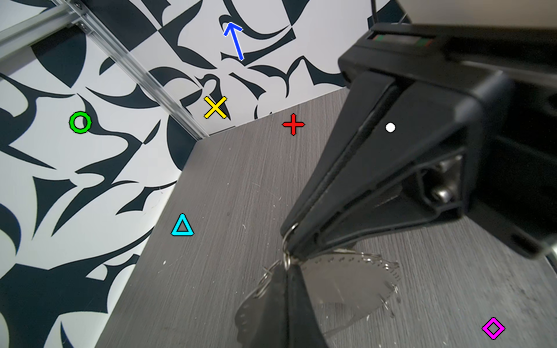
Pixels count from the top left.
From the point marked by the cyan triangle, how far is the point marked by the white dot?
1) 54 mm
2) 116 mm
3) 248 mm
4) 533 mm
4
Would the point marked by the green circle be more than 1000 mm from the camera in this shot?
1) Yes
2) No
2
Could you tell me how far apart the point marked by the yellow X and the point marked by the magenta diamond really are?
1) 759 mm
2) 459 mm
1
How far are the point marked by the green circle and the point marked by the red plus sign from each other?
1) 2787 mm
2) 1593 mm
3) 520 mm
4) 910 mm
3
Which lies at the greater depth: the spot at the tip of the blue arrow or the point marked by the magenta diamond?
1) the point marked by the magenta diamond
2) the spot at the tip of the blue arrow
2
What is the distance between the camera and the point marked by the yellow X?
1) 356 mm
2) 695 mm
2
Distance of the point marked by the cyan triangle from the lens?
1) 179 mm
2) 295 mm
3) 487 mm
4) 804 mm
3
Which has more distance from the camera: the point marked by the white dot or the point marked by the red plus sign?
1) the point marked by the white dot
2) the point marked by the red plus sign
2
